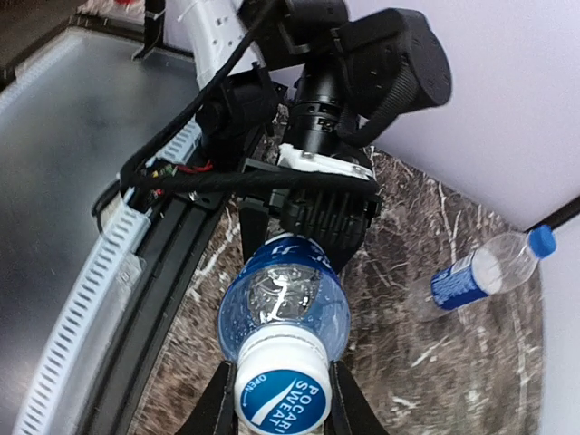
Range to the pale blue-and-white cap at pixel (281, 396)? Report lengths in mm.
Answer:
About 76 mm
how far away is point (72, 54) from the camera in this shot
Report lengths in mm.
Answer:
About 470 mm
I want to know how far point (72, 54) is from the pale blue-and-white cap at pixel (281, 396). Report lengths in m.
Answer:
About 0.69 m
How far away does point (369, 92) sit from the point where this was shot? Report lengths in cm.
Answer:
About 18 cm
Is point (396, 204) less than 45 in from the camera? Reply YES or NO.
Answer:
YES
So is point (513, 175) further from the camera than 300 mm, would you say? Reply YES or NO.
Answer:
YES
